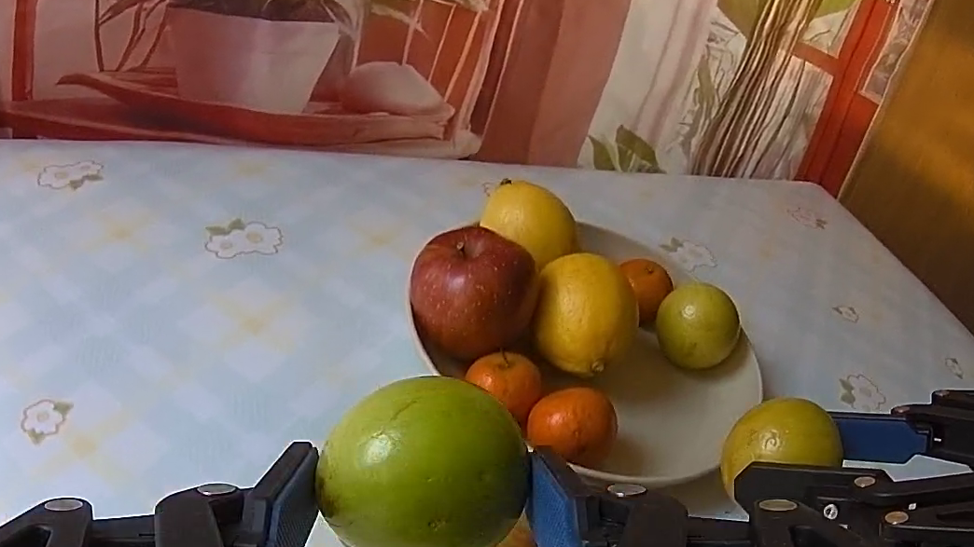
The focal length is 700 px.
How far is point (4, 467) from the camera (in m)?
0.25
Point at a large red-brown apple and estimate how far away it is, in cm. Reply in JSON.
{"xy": [476, 280], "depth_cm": 31.0}
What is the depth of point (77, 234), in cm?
37.1
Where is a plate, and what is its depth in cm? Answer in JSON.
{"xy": [677, 418], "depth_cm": 34.2}
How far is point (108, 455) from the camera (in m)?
0.27
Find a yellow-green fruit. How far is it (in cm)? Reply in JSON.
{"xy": [584, 325], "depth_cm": 32.1}
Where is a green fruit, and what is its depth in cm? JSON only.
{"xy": [424, 469], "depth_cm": 13.4}
